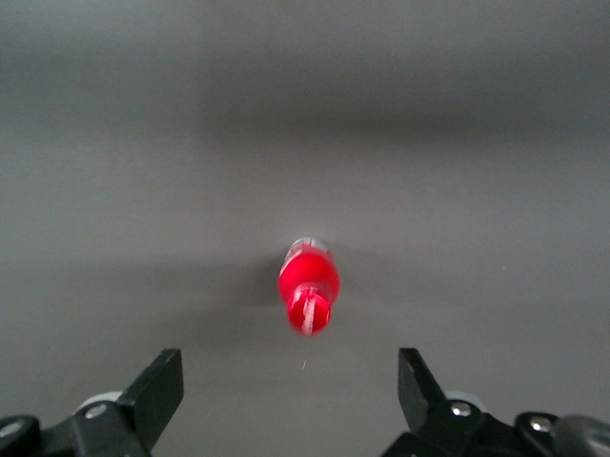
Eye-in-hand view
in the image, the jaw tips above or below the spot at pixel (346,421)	Above.
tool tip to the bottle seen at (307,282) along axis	11.1 cm.
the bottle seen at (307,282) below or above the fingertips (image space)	Above.
